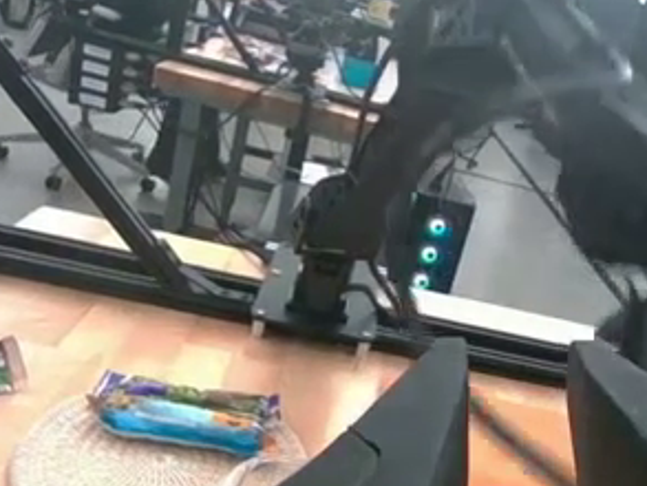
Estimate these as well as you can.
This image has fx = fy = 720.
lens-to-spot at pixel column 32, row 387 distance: 57cm
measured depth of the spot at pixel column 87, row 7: 194cm
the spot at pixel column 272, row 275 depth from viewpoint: 78cm
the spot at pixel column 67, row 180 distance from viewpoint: 83cm
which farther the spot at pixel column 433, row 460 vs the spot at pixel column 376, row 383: The spot at pixel column 376, row 383
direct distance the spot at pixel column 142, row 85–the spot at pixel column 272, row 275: 131cm
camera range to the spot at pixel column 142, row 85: 195cm
